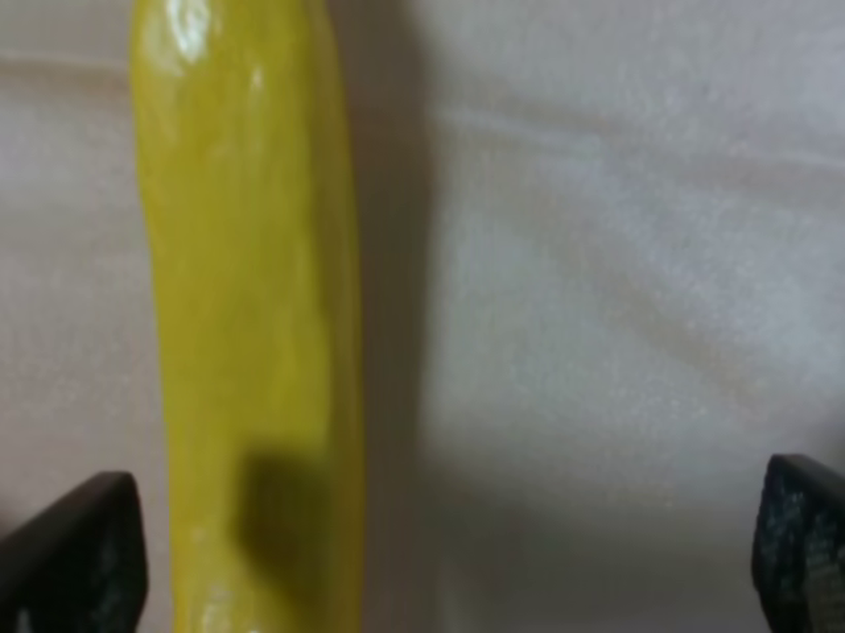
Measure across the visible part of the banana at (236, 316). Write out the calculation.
Physical span ≈ 3.3 cm
Opposite edges: (156, 323), (361, 307)
Span in pixels = sqrt((361 - 156)^2 + (323 - 307)^2) = 206 px
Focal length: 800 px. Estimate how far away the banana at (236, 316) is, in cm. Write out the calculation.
Depth = focal length * physical span / span in pixels = 800 * 3.3 / 206 = 12.8 cm
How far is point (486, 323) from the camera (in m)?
0.171
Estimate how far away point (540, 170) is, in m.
0.166
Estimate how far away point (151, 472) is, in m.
0.176
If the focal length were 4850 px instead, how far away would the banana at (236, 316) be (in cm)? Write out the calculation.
Depth = focal length * physical span / span in pixels = 4850 * 3.3 / 206 = 77.7 cm
